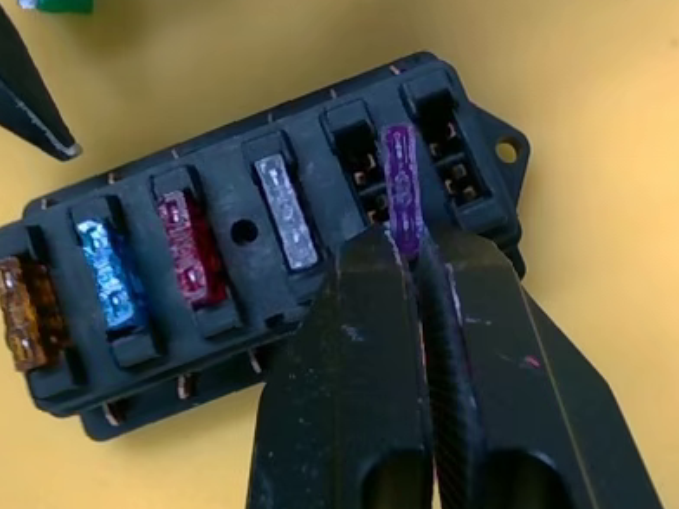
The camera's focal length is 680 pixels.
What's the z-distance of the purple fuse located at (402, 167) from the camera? 110 millimetres
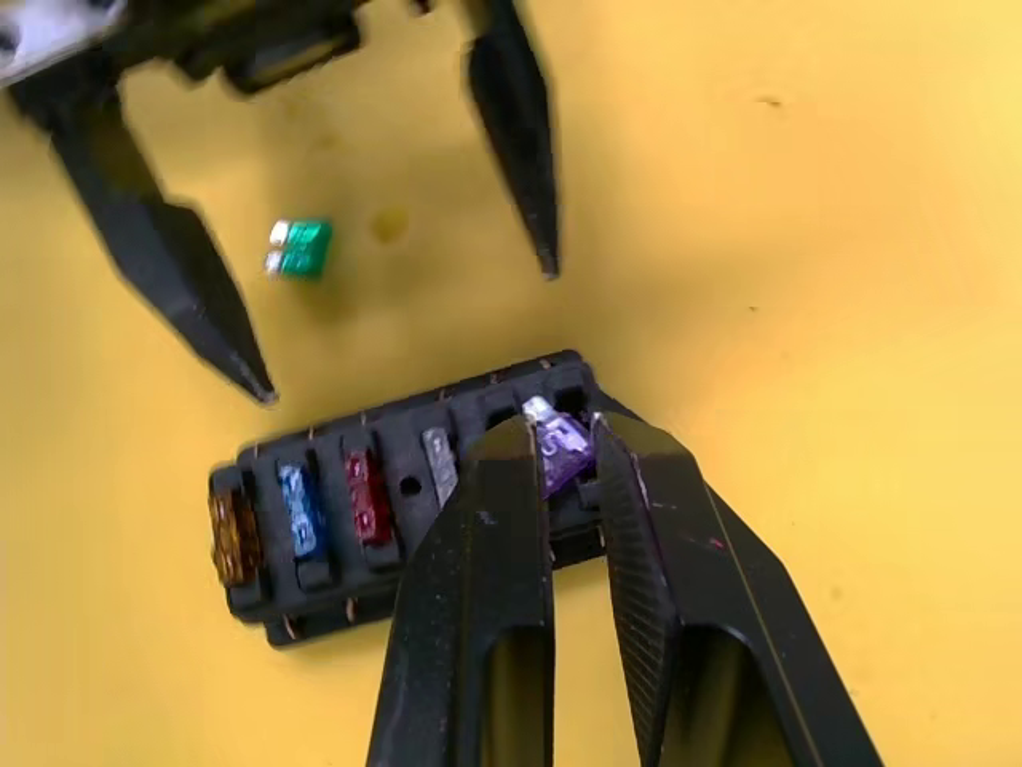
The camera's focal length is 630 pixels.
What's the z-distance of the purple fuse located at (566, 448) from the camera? 133 millimetres
